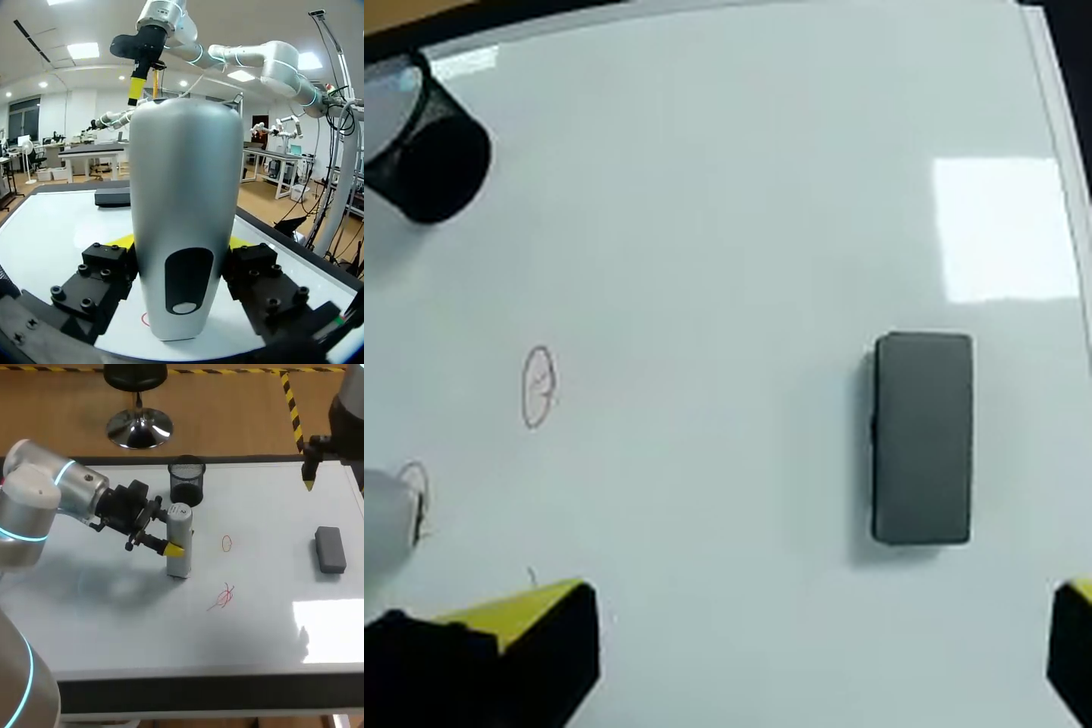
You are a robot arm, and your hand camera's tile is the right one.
Give me the width of the eraser at column 922, row 430, please.
It measures about 0.053 m.
how big is the eraser at column 922, row 430 lengthwise
0.109 m, roughly.
What's the depth of the eraser at column 922, row 430 in this frame?
I'd say 0.322 m.
